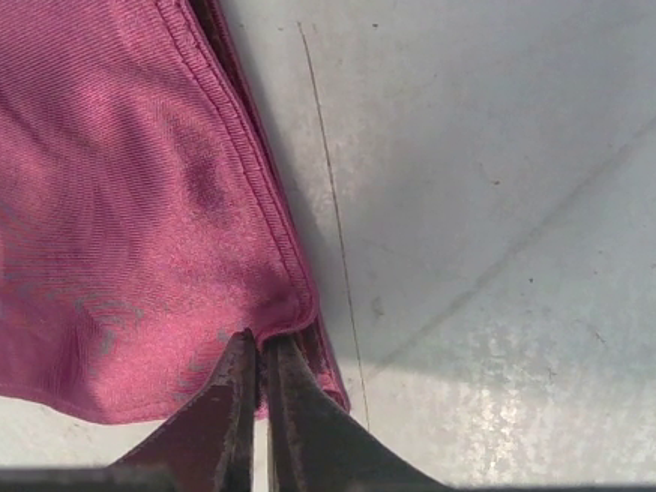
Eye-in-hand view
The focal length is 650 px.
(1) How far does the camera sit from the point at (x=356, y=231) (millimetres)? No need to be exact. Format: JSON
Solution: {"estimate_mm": 123}
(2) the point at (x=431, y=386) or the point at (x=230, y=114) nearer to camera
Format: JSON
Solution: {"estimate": "point at (x=230, y=114)"}
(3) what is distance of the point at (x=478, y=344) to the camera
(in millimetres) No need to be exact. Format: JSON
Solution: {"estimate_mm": 126}
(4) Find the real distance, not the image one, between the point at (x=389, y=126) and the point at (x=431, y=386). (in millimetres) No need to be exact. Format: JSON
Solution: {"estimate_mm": 58}
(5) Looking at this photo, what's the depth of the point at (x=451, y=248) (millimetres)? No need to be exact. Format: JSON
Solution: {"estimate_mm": 117}
